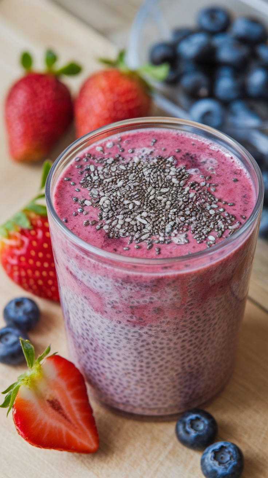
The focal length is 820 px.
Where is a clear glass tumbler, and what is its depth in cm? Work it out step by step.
Location: (153, 301)
Edges: (153, 119), (153, 413)
Span in pixels = 413 − 119 = 294 px
True span ≈ 9.9 cm
Depth = focal length × true span ÷ span in pixels = 820 × 9.9 ÷ 294 = 27.6 cm
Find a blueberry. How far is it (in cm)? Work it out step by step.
Location: (196, 429)
Edges: (174, 430), (217, 427)
Span in pixels = √((217 − 174)² + (430 − 427)²) = 43 px
True span ≈ 1.5 cm
Depth = focal length × true span ÷ span in pixels = 820 × 1.5 ÷ 43 = 28.6 cm
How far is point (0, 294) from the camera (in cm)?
35.3
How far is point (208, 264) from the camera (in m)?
0.253
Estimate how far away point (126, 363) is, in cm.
28.4
